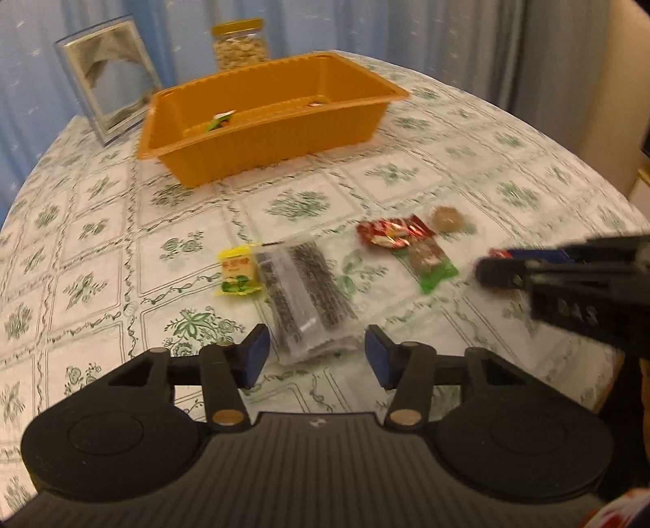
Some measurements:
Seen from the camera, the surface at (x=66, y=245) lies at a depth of 24.0 centimeters.
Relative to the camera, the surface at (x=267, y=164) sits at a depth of 29.6 centimeters.
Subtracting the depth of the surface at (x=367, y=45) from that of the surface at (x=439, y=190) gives -57.1 centimeters.
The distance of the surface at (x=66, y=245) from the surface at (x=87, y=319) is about 12.2 centimeters.
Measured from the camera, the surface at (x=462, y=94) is 43.9 centimeters away.
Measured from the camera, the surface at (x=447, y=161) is 28.7 centimeters away.
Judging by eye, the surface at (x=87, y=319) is 18.2 centimeters from the camera.
